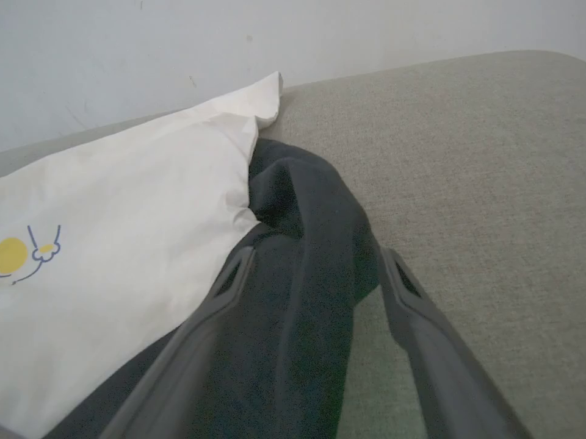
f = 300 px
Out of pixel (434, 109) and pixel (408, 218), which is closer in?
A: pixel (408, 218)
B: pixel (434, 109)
A: pixel (408, 218)

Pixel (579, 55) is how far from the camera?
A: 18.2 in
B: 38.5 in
A: 18.2 in

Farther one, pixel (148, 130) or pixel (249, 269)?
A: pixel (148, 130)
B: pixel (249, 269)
A: pixel (148, 130)

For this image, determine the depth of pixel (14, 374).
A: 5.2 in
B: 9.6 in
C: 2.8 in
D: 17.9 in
A: 5.2 in

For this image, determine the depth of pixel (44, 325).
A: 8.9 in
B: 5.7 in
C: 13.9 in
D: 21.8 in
B: 5.7 in

